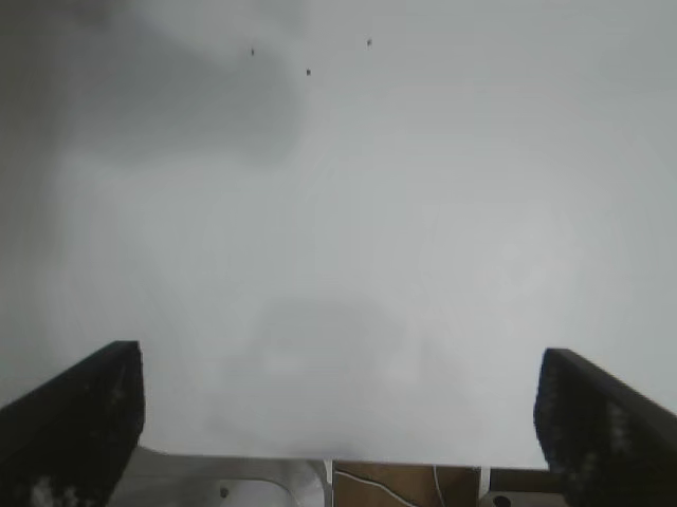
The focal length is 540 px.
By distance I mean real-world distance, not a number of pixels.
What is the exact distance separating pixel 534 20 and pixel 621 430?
319 mm

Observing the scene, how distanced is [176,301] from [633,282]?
0.289 m

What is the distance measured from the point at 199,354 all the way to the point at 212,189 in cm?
10.6

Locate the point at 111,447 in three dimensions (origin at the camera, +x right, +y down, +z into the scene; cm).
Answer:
(-4.5, 4.0, 10.6)

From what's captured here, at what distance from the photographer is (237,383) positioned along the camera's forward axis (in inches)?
13.62

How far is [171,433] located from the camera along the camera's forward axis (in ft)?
1.133

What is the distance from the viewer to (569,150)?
34.7 cm

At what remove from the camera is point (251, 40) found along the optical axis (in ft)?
1.155

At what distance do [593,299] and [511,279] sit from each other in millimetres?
53

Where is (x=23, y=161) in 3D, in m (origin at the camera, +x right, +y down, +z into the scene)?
(-0.205, -0.052, 0.354)

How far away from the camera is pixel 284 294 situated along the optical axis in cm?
34.8

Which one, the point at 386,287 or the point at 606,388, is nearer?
the point at 606,388

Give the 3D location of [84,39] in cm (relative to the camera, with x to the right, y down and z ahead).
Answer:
(-16.7, -13.1, 35.5)

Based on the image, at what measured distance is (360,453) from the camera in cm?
34.3

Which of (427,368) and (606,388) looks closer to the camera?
(606,388)

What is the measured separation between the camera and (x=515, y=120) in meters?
0.347

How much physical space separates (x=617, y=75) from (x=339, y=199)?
0.632 feet

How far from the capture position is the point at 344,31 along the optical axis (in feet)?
1.151

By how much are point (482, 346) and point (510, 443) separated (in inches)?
2.41

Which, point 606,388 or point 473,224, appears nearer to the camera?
point 606,388

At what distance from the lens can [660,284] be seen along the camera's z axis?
34.3 centimetres
